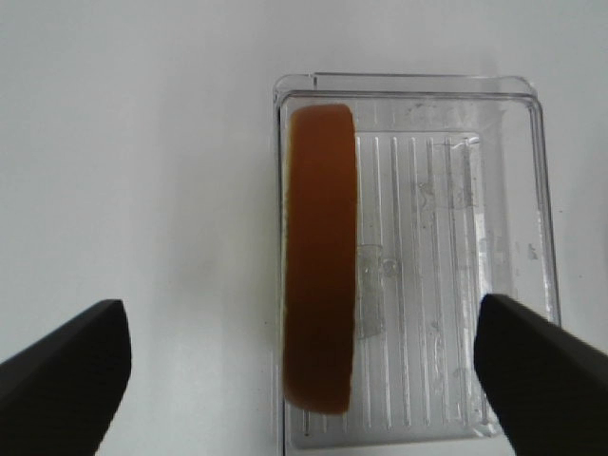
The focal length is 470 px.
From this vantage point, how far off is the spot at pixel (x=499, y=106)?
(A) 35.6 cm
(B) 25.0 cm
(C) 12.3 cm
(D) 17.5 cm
B
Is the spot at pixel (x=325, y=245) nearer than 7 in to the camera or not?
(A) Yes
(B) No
A
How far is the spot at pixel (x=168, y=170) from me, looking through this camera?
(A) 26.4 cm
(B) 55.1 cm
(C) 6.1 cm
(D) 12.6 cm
A
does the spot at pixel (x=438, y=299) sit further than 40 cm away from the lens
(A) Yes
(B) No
B
